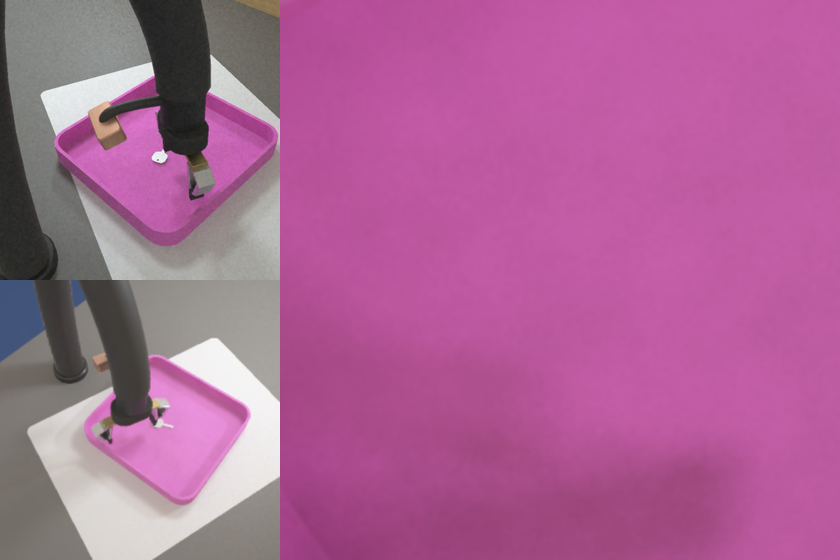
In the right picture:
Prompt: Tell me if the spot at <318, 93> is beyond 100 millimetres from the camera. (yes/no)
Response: yes

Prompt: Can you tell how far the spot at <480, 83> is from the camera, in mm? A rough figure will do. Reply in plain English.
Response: From the lens, the spot at <480, 83> is about 156 millimetres away.

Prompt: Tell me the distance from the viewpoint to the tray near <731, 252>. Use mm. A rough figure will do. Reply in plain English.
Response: The tray near <731, 252> lies at roughly 164 millimetres from the camera.

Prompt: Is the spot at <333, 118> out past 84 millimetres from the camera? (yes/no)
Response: yes

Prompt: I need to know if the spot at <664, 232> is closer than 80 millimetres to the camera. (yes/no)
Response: no

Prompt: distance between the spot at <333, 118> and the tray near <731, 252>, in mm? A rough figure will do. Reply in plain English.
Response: The spot at <333, 118> and the tray near <731, 252> are 75 millimetres apart.

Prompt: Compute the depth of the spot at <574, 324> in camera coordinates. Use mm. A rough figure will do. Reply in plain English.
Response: The photo places the spot at <574, 324> at a depth of 172 millimetres.

